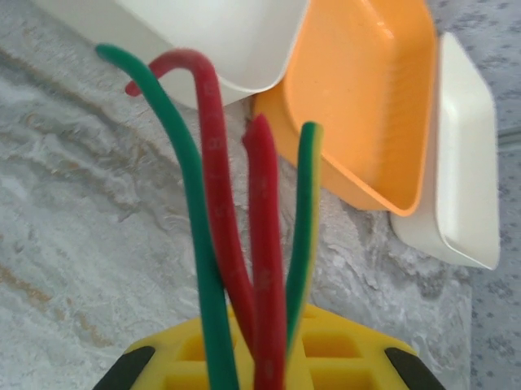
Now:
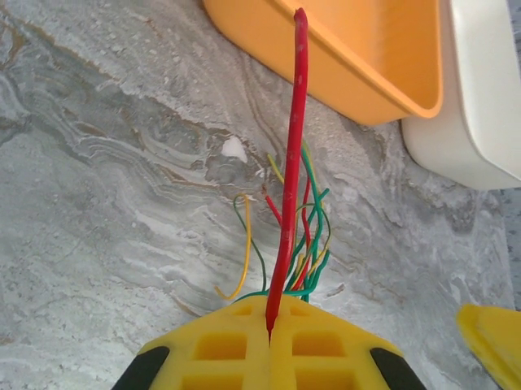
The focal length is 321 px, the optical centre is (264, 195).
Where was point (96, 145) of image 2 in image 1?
[173, 221]
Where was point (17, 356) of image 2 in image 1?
[115, 354]
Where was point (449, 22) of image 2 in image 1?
[436, 136]
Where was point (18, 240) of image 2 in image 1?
[124, 281]
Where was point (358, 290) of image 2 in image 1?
hidden
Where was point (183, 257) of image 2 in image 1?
hidden
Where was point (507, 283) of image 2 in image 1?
[466, 345]
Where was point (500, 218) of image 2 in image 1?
[468, 287]
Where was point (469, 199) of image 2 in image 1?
[441, 269]
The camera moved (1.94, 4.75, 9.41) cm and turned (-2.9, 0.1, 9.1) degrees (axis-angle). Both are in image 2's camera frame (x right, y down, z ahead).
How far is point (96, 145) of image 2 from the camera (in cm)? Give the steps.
In image 1: (173, 221)
Lens distortion: small
Corrected for the turn = (173, 221) rotated by (2.9, -0.1, -9.1) degrees = (177, 219)
Parallax in x = 177 - 96 = 81 px
Pixels from centre = 177 - 264 = -87 px
Depth = (focal length * move right - pixels from centre * move ahead) / parallax = (321 * 1.94 - (-87) * 9.41) / 81 = (622.74 - (-818.67)) / 81 = 1441.41 / 81 = 17.8 cm
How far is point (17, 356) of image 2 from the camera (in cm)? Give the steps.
In image 1: (115, 354)
Lens distortion: small
Corrected for the turn = (115, 354) rotated by (2.9, -0.1, -9.1) degrees = (143, 355)
Parallax in x = 143 - 17 = 126 px
Pixels from centre = 143 - 264 = -121 px
Depth = (focal length * move right - pixels from centre * move ahead) / parallax = (321 * 1.94 - (-121) * 9.41) / 126 = (622.74 - (-1138.61)) / 126 = 1761.35 / 126 = 14.0 cm
